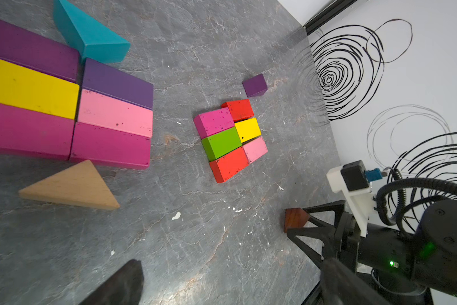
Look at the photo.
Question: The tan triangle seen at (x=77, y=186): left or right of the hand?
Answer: left

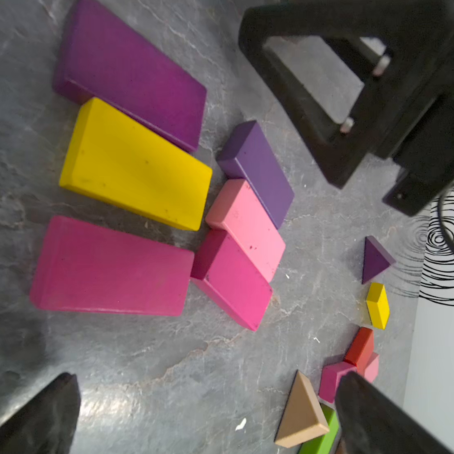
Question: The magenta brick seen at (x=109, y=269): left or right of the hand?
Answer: left

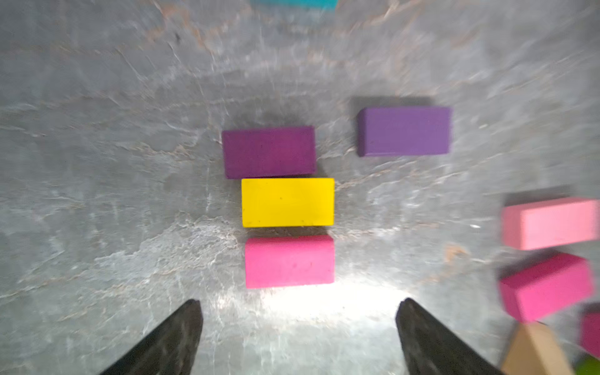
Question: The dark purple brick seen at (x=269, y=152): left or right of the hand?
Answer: left

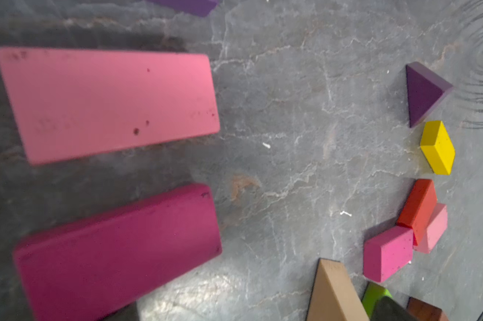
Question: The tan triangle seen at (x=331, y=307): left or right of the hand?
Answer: right

